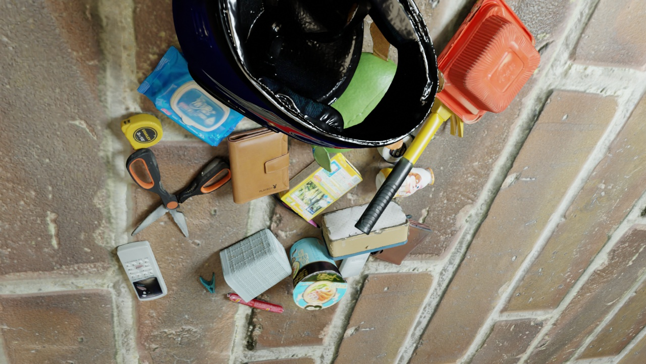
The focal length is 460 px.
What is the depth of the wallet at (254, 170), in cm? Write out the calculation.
Endpoints: (257, 128), (257, 198)
Actual size ≈ 12.2 cm
Size in pixels = 198 - 128 = 70 px
Depth = focal length * actual size / size in pixels = 460 * 12.2 / 70 = 80.2 cm
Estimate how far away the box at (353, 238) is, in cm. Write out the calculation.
Endpoints: (323, 237), (406, 217)
Actual size ≈ 17.5 cm
Size in pixels = sqrt((406 - 323)^2 + (237 - 217)^2) = 85 px
Depth = focal length * actual size / size in pixels = 460 * 17.5 / 85 = 94.7 cm
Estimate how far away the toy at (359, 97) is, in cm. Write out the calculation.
Endpoints: (387, 39), (325, 170)
Actual size ≈ 23.5 cm
Size in pixels = sqrt((387 - 325)^2 + (170 - 39)^2) = 145 px
Depth = focal length * actual size / size in pixels = 460 * 23.5 / 145 = 74.6 cm
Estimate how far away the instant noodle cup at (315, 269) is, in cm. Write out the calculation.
Endpoints: (316, 237), (316, 309)
Actual size ≈ 14.7 cm
Size in pixels = 309 - 237 = 72 px
Depth = focal length * actual size / size in pixels = 460 * 14.7 / 72 = 93.9 cm
